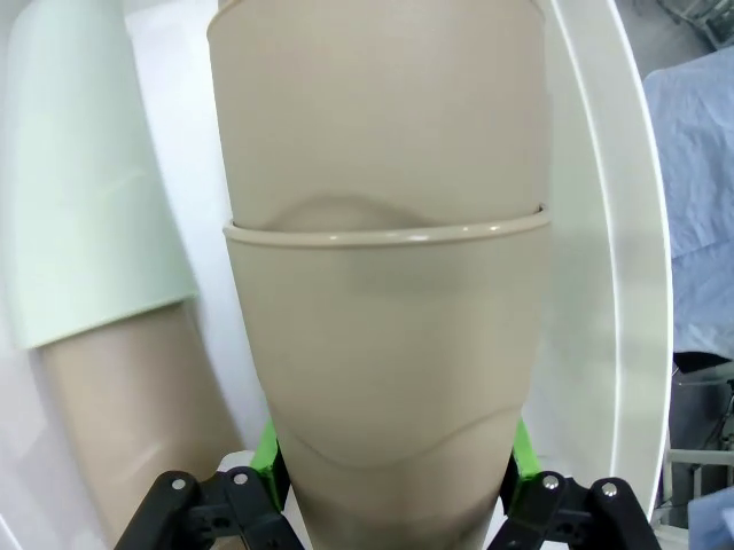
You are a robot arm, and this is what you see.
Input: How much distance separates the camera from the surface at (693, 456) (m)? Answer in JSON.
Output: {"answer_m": 1.287}
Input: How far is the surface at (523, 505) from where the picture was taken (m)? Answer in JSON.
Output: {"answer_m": 0.082}
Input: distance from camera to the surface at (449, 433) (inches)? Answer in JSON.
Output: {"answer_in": 3.0}
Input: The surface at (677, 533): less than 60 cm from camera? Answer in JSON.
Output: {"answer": false}
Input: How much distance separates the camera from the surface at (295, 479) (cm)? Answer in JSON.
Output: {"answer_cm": 9.6}
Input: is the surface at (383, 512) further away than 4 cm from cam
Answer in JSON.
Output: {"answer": true}
